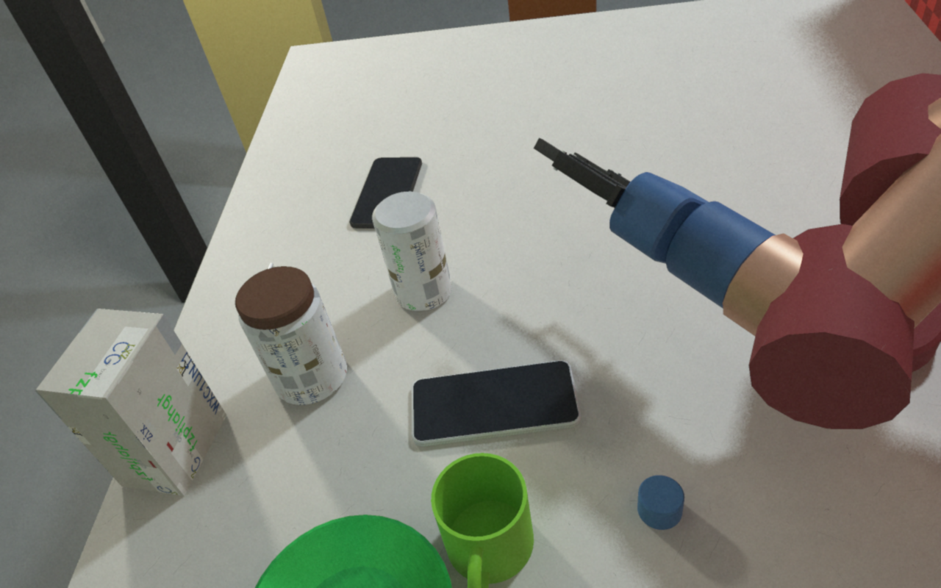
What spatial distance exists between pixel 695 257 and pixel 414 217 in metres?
0.287

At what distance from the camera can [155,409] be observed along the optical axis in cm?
64.6

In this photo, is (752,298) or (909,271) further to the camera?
(752,298)

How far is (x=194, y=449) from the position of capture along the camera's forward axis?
705 mm

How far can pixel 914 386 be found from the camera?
2.216ft

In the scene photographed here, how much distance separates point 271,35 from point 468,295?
5.228 ft

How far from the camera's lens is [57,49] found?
1602 millimetres

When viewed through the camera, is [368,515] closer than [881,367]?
No

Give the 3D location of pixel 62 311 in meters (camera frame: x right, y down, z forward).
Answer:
(-1.222, 0.052, 2.217)

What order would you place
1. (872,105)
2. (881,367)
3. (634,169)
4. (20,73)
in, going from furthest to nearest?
(20,73) > (634,169) > (872,105) > (881,367)

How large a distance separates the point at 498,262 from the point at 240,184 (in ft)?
1.366

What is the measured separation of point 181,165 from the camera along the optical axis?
269.9 cm

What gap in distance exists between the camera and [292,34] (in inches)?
83.38

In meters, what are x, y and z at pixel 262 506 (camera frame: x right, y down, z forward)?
(-0.190, 0.194, 0.677)

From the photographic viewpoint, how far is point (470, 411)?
0.710 meters

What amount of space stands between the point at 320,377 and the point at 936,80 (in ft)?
1.940

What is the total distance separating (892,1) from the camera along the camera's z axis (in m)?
1.163
